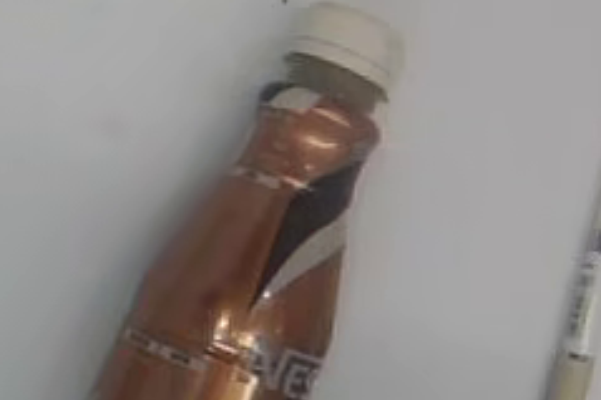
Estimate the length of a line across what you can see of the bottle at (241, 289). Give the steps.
Physical size ≈ 5.2 cm
Opposite edges: (160, 257), (332, 326)
Size in pixels = √((332 - 160)² + (326 - 257)²) = 185 px
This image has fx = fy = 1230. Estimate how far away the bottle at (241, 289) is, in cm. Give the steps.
Depth = focal length · physical size / size in pixels = 1230 · 5.2 / 185 = 34.6 cm
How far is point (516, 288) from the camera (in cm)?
40.5
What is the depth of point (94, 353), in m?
0.376
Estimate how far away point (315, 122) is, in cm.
34.5
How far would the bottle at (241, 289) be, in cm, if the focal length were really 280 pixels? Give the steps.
Depth = focal length · physical size / size in pixels = 280 · 5.2 / 185 = 7.9 cm
